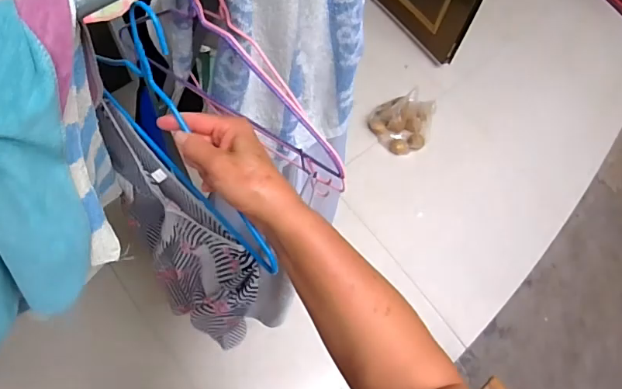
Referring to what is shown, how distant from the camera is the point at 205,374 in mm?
1375

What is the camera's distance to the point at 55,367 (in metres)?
1.218

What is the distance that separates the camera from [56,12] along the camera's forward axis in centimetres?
29.5

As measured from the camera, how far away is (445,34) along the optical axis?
2124 mm

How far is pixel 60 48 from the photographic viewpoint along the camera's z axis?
30.9cm

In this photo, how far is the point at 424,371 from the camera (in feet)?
1.248

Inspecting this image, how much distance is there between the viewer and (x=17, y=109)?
0.965 feet

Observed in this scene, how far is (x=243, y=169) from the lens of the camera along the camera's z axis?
0.394 metres

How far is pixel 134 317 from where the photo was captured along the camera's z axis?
4.281 feet
